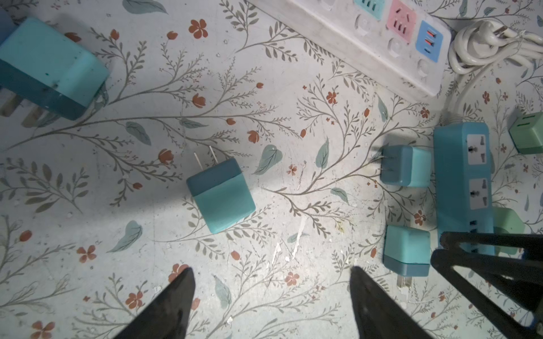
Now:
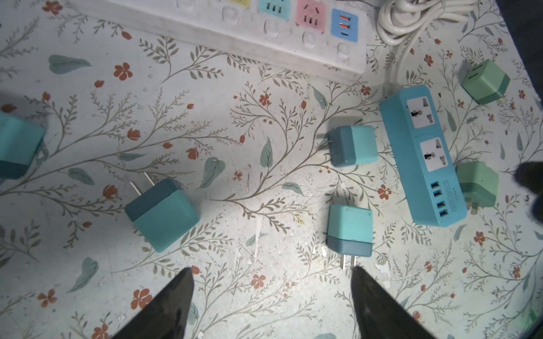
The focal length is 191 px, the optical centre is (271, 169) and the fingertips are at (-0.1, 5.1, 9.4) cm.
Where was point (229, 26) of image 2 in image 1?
[322, 10]
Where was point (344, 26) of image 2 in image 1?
[428, 43]
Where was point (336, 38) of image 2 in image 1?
[418, 53]
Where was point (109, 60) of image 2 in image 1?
[186, 12]
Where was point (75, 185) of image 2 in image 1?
[130, 141]
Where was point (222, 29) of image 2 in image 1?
[315, 12]
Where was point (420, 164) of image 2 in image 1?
[465, 200]
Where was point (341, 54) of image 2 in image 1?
[420, 71]
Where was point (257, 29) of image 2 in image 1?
[349, 22]
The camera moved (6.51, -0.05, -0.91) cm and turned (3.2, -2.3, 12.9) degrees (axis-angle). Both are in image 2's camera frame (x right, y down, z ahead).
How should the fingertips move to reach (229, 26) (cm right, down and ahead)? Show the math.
Same point in image 1: (322, 10)
Lens distortion: small
With the camera's turn undone = (322, 10) rotated by (-3.2, 2.3, -12.9) degrees = (293, 18)
Disparity in x = 293 − 229 = 64 px
Pixels from centre = 293 − 271 = 22 px
Depth = (focal length × move right − pixels from centre × move ahead) / disparity = (191 × 6.51 − 22 × (-0.91)) / 64 = (1243.41 − (-20.02)) / 64 = 1263.43 / 64 = 19.7 cm
Right of the camera ≈ -4.4 cm
Down from the camera ≈ -13.8 cm
From the fingertips = (right, down, depth) − fingertips = (-4.4, -13.8, 19.7) − (-0.1, 5.1, 9.4) = (-4.3, -18.9, 10.3) cm
If I closed now, would that point be between the fingertips? no
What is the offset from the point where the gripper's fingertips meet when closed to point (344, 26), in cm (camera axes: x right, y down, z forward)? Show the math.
Same point in image 1: (428, 43)
Lens distortion: small
With the camera's turn undone = (428, 43) rotated by (-3.2, 2.3, -12.9) degrees = (403, 22)
Disparity in x = 403 − 344 = 59 px
Pixels from centre = 403 − 271 = 132 px
Depth = (focal length × move right − pixels from centre × move ahead) / disparity = (191 × 6.51 − 132 × (-0.91)) / 59 = (1243.41 − (-120.12)) / 59 = 1363.53 / 59 = 23.1 cm
Right of the camera ≈ 8.8 cm
Down from the camera ≈ -16.2 cm
From the fingertips = (right, down, depth) − fingertips = (8.8, -16.2, 23.1) − (-0.1, 5.1, 9.4) = (8.9, -21.3, 13.7) cm
If I closed now, would that point be between the fingertips? no
